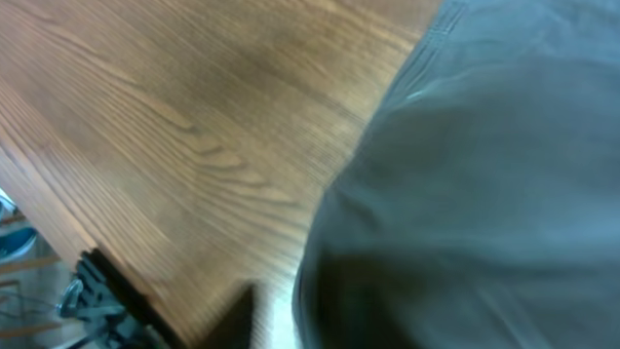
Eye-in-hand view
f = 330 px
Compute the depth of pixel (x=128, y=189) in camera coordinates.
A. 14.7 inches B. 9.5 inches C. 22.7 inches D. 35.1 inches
A. 14.7 inches
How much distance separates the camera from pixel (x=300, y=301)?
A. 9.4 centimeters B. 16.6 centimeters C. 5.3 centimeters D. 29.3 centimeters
D. 29.3 centimeters
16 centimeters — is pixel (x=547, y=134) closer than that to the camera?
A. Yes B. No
B. No
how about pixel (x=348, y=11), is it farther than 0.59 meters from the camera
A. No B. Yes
A. No
